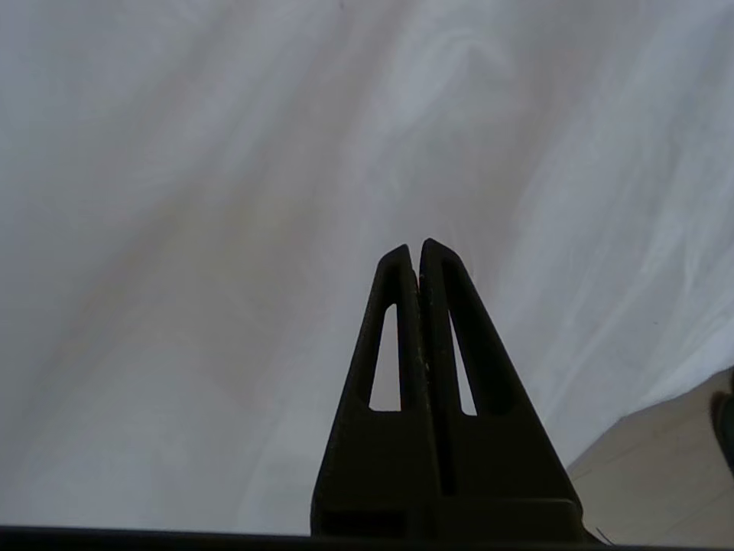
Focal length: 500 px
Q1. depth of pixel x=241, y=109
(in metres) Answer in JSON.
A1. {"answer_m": 0.252}

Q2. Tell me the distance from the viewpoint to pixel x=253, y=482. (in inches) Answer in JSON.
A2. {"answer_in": 10.0}

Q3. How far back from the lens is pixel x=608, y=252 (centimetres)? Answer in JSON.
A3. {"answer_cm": 38.2}

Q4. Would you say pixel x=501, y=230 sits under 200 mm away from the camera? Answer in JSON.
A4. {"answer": false}

